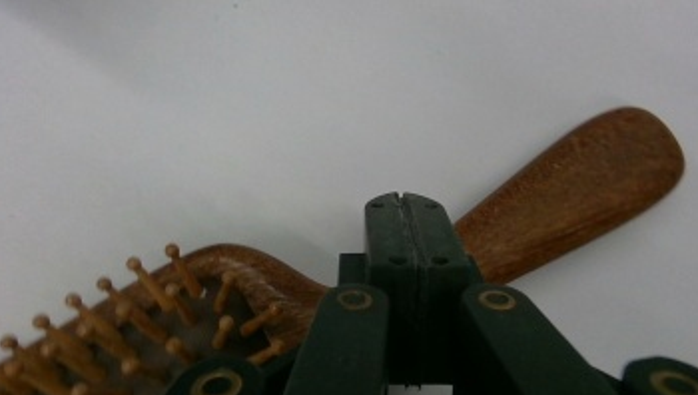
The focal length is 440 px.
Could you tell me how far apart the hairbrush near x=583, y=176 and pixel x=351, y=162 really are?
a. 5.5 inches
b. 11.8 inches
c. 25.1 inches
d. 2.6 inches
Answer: d.
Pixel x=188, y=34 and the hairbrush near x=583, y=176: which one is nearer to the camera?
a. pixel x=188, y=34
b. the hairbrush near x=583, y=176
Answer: b.
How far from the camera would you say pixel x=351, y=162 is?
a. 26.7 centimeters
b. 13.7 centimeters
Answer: b.
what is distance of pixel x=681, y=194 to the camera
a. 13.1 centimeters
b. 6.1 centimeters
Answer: a.
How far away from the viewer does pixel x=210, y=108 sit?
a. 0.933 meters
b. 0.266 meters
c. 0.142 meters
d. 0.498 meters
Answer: c.
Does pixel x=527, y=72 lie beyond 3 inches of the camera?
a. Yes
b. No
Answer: a.
